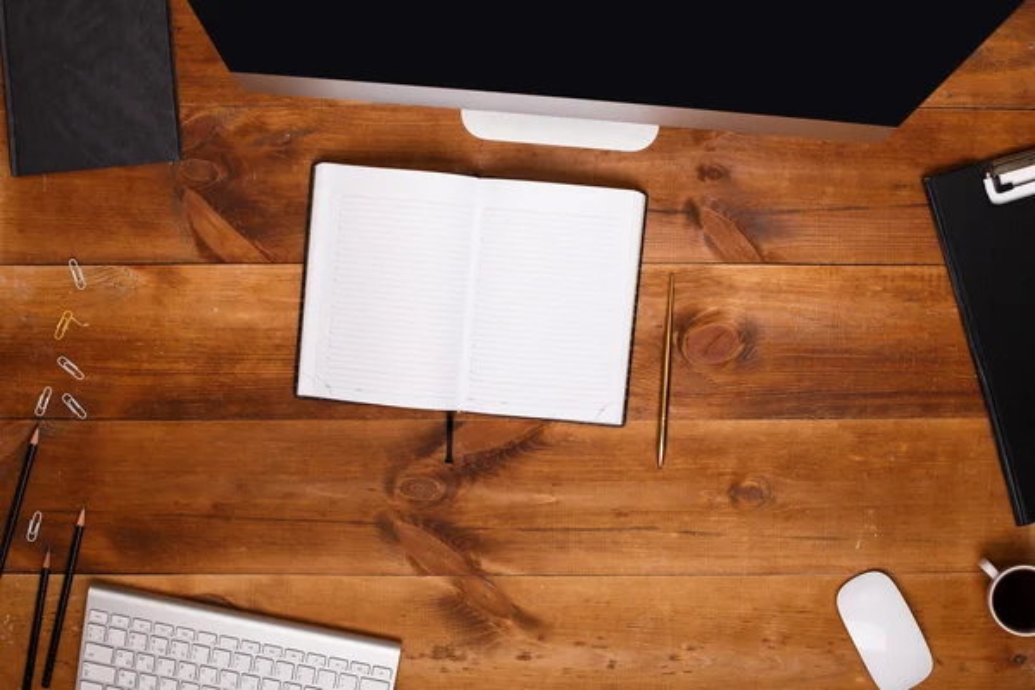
The lined notebook page at (387, 287) width (mm)?
Answer: The lined notebook page at (387, 287): about 143 mm.
Please tell me how long the black notebook at (470, 294) is. (Unit: mm)
Answer: Roughly 293 mm.
how long is the lined notebook page at (387, 287) actually, not in the image
(Unit: mm)
Answer: 207 mm end to end.
